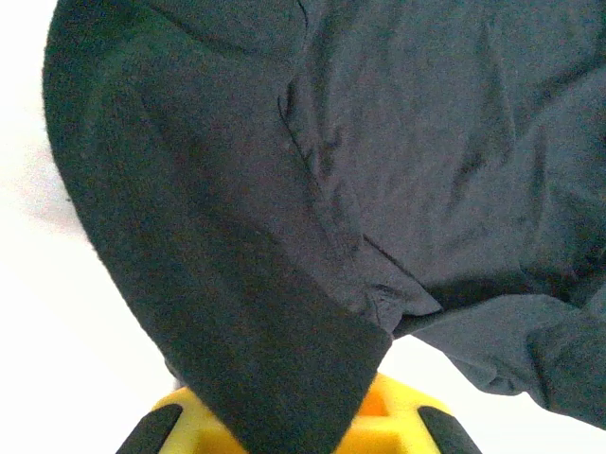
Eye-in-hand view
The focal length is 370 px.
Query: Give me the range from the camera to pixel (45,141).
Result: Approx. 4.6 inches
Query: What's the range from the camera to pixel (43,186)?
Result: Approx. 4.7 inches
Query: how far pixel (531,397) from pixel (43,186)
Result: Approx. 14.9 inches
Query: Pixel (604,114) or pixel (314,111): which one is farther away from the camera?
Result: Pixel (604,114)
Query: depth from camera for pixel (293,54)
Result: Approx. 6.6 inches
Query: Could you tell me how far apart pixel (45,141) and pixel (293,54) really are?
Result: Approx. 4.2 inches
